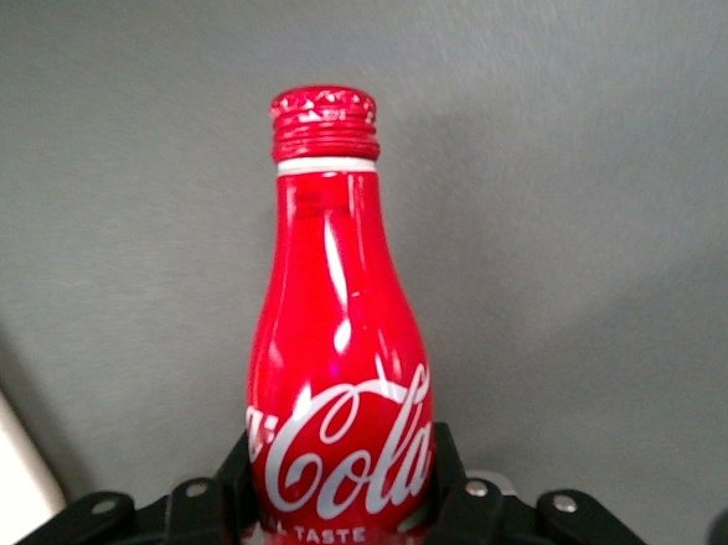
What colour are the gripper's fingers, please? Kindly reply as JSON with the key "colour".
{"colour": "black"}
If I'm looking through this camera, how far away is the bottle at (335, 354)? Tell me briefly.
0.102 metres from the camera.
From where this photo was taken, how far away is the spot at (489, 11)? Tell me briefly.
Close to 0.173 metres.
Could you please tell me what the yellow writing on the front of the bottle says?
The writing is actually white, and the large word reads "Cola".
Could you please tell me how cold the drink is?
I can't tell from the photo.
